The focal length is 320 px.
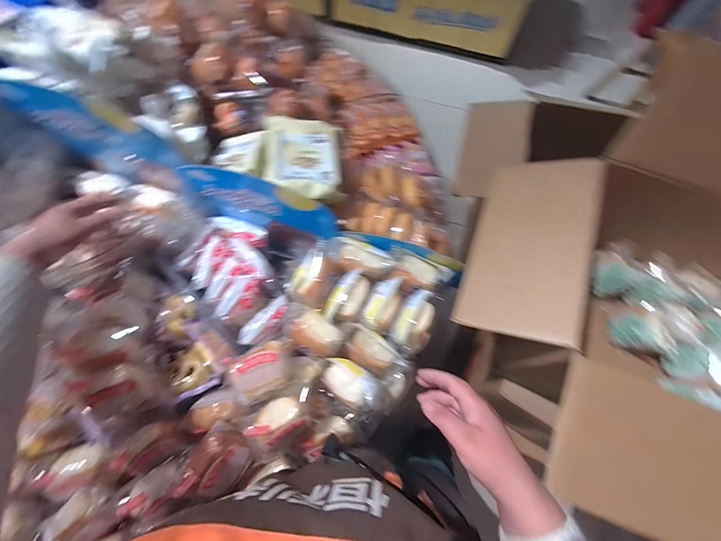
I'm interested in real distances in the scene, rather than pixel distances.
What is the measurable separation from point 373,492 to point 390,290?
0.320 metres

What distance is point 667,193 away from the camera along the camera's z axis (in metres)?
1.032

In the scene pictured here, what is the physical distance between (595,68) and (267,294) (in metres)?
2.432

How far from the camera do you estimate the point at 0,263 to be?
0.387 m

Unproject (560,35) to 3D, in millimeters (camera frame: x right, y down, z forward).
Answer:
(1143, -1345, 1858)

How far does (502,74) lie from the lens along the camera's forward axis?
2055 mm

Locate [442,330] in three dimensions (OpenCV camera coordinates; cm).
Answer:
(37.3, 27.3, 147.0)

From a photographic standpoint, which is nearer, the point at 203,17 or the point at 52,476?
the point at 52,476

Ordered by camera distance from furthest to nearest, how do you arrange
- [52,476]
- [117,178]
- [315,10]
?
[315,10] → [117,178] → [52,476]

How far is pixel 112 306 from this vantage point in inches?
19.42

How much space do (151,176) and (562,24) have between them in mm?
2275

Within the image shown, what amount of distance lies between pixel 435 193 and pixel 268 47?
486mm

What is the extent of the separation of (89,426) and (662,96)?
5.702 feet

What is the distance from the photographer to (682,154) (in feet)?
3.375

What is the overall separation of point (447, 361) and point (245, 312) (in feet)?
3.571

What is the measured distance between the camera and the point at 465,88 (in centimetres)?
218.2

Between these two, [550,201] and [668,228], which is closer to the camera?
[550,201]

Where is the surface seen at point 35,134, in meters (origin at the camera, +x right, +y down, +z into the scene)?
(-0.514, -0.215, 0.513)

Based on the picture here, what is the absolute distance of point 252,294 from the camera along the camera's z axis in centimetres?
61.2

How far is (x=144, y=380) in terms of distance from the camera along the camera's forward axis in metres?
0.484

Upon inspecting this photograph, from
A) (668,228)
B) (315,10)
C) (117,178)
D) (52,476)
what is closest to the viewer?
(52,476)

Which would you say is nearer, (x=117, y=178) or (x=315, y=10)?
(x=117, y=178)

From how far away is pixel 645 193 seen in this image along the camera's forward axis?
3.533 feet
